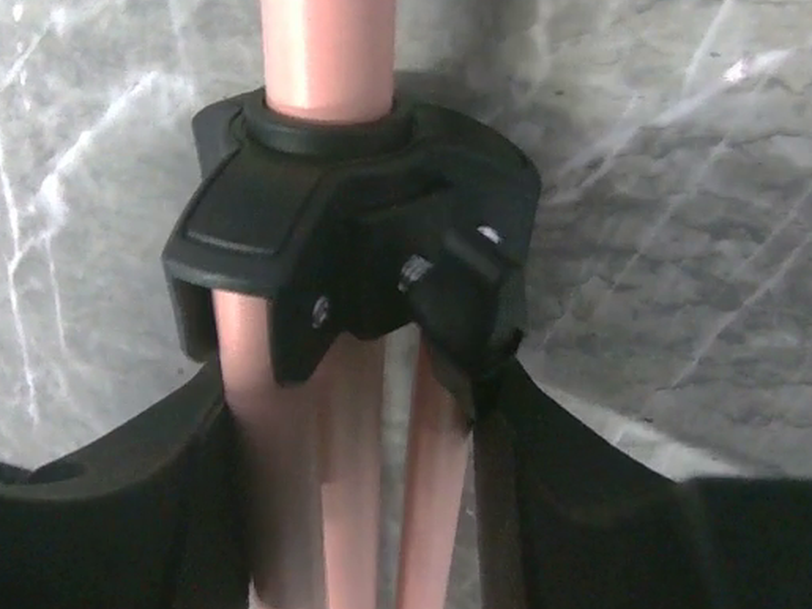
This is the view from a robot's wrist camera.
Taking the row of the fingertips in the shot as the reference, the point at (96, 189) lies above it.
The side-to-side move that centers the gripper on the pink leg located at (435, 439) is 1 centimetre to the right.
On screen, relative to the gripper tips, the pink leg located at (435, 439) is lower.
